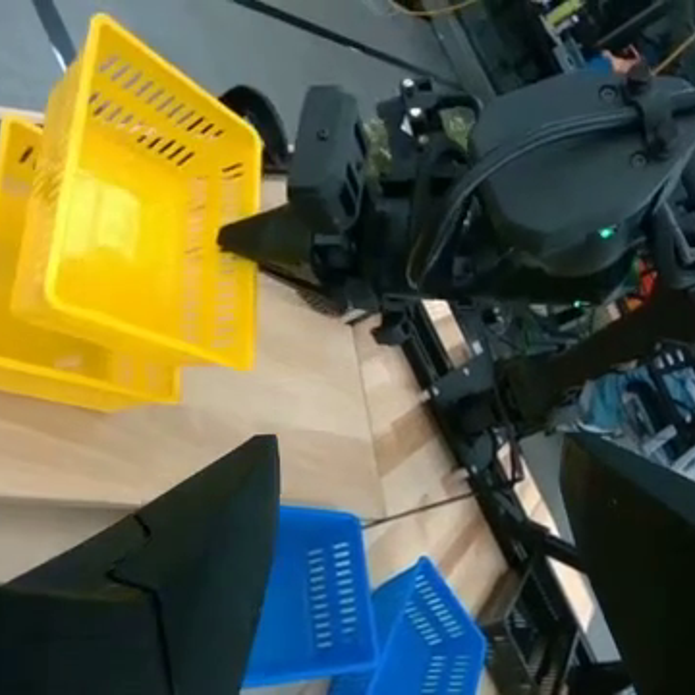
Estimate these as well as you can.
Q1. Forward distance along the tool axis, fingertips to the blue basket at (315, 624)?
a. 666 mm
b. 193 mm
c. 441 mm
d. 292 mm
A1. d

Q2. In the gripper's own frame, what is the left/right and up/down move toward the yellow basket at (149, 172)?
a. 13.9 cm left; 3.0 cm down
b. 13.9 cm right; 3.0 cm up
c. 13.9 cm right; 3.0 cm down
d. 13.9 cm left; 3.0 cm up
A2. d

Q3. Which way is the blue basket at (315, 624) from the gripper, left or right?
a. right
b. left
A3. b

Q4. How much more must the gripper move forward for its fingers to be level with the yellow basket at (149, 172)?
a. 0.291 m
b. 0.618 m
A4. a

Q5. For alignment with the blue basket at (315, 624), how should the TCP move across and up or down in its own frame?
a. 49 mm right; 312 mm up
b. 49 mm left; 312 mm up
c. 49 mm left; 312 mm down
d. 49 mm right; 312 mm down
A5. c

